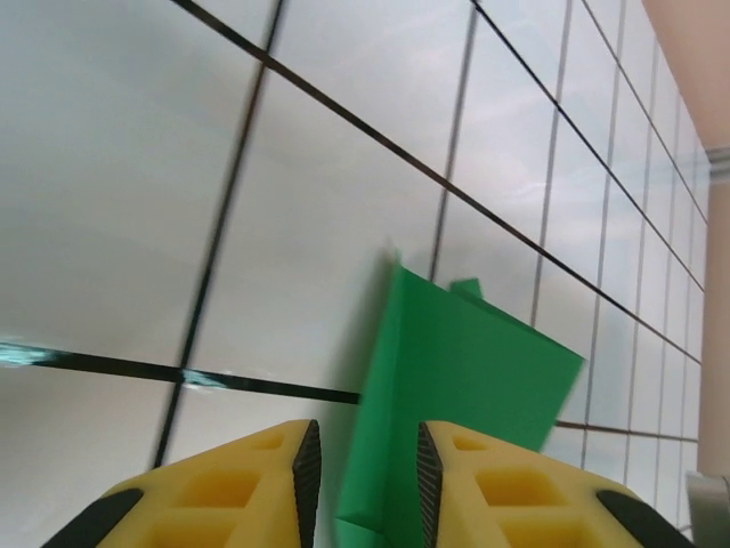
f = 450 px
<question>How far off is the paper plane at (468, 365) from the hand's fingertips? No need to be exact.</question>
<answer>4 in</answer>
